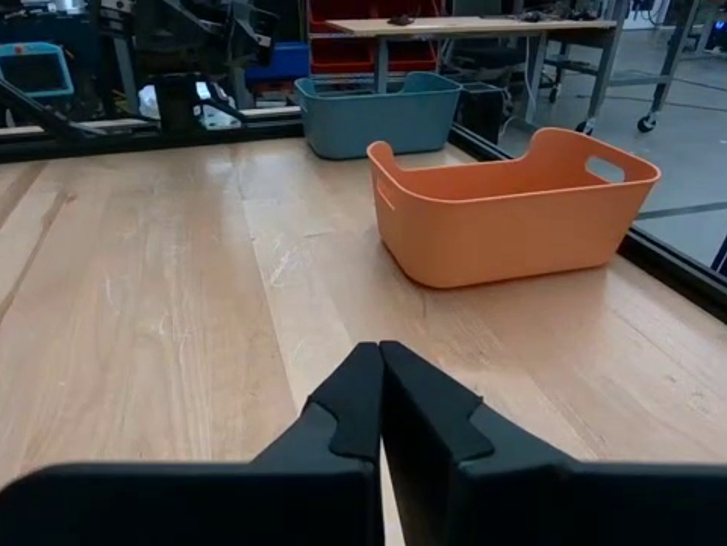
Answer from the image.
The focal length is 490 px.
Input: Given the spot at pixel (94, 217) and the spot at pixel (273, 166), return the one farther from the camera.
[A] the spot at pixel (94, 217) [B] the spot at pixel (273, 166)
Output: [B]
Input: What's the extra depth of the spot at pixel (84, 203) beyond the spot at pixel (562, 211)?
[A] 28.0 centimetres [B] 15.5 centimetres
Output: [B]
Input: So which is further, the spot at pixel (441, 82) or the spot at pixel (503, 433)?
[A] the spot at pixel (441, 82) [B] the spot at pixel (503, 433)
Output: [A]
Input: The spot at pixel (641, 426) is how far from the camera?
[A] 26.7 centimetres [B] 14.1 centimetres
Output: [A]
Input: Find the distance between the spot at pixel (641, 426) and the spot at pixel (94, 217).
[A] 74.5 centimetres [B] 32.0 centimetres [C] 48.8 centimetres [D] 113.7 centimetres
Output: [C]
